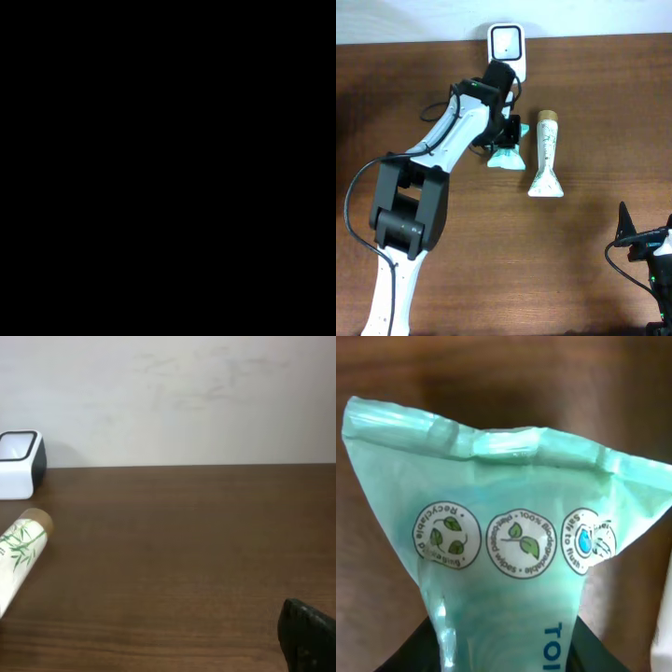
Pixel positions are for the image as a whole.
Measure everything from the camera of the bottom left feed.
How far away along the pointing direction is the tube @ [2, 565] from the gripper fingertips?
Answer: 0.166 m
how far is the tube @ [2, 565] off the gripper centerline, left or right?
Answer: left by 0.123 m
